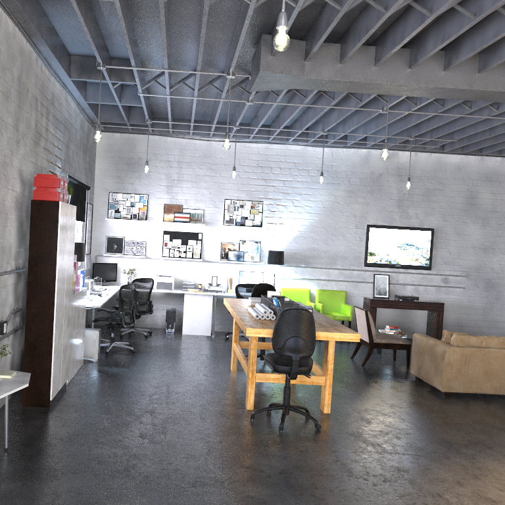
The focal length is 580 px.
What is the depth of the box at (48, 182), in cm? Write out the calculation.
Edge pixels: (33, 180), (67, 182)
Physical size ≈ 33.9 cm
Size in pixels = √((67 - 33)² + (182 - 180)²) = 34 px
Depth = focal length × physical size / size in pixels = 580 × 33.9 / 34 = 578.3 cm
